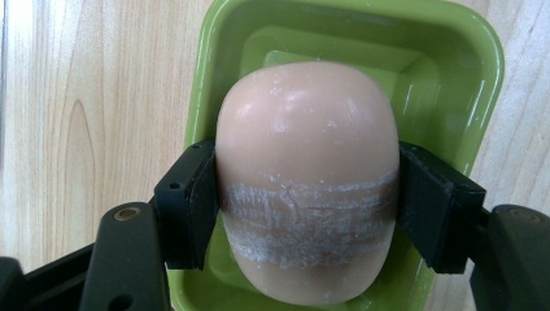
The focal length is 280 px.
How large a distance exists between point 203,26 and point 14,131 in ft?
0.415

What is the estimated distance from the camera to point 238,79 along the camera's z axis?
10.3 centimetres

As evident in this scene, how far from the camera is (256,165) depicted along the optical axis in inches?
2.72

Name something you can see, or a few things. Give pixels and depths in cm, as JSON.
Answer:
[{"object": "green soap dish", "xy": [467, 71], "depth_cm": 8.6}]

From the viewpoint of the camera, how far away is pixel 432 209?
0.221 ft

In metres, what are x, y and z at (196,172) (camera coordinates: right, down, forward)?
(-0.020, 0.004, 0.070)

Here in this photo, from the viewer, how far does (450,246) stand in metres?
0.065

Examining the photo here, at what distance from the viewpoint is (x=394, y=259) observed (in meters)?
0.099

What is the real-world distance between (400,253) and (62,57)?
0.169 m

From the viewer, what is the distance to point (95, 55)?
0.130m

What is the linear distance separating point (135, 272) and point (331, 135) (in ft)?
0.159

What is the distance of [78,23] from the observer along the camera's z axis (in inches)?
5.06

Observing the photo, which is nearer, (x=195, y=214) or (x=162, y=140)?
(x=195, y=214)

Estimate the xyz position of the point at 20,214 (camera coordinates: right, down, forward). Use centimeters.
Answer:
(-13.9, 3.2, 15.2)

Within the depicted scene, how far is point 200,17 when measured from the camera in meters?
0.121

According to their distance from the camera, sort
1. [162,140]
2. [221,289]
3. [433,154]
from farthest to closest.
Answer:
[162,140] → [221,289] → [433,154]

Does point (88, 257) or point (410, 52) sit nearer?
point (88, 257)
